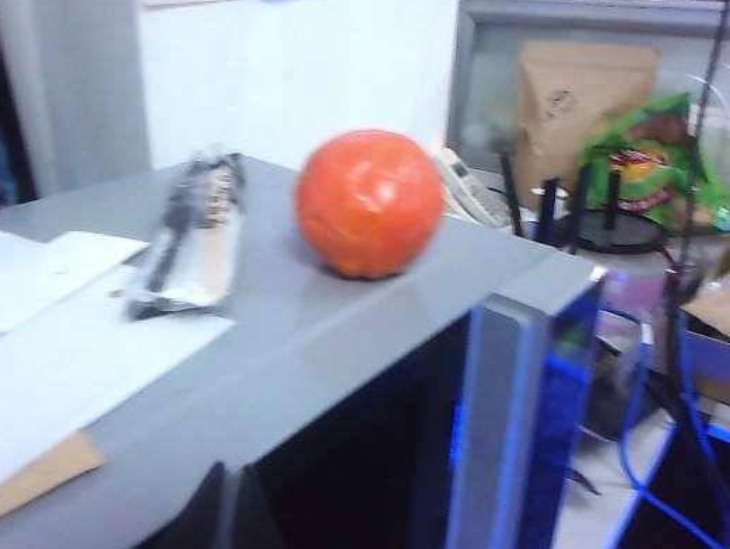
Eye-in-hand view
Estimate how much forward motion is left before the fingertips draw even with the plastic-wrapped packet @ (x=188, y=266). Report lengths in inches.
7.9
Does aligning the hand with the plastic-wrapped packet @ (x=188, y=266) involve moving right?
no
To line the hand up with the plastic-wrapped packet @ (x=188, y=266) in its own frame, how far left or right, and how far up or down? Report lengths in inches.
left: 1.8, down: 3.8
